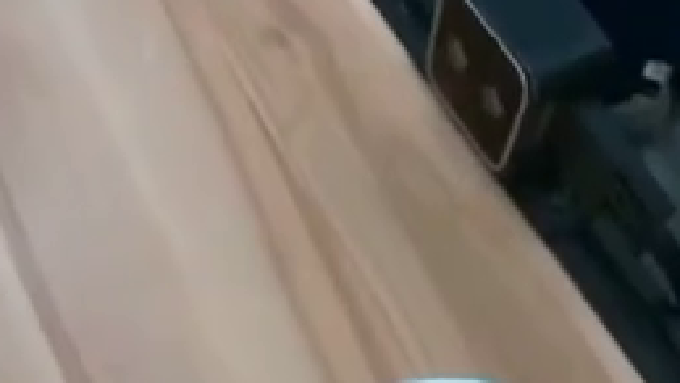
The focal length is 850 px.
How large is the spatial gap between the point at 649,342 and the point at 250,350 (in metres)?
0.111

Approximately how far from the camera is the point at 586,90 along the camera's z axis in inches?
8.67

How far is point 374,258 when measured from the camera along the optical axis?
25.0cm

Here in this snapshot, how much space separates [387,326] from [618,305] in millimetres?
65

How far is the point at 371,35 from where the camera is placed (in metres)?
0.293

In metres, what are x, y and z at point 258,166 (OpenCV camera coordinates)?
(-0.025, -0.007, 0.269)

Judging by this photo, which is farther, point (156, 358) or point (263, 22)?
point (263, 22)

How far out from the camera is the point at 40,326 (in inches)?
9.64

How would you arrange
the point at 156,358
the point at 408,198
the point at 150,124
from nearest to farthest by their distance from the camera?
the point at 156,358
the point at 408,198
the point at 150,124

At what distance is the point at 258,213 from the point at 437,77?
6.7cm

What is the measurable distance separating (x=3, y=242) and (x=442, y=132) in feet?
0.457

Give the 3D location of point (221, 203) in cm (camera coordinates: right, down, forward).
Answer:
(-3.6, 0.4, 26.3)

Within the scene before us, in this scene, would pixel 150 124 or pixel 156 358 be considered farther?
pixel 150 124

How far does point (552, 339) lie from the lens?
23.3 centimetres

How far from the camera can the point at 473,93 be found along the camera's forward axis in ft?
0.800

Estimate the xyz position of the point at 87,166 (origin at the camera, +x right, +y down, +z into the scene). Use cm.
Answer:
(-8.0, -0.7, 27.3)

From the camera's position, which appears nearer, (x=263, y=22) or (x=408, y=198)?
(x=408, y=198)

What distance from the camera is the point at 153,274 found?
252 millimetres

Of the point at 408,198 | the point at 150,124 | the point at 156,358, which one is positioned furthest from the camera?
the point at 150,124

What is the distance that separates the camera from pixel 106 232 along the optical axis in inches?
10.23

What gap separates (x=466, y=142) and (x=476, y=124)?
2.0cm

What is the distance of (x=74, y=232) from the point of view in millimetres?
260

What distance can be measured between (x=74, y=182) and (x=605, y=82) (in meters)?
0.160
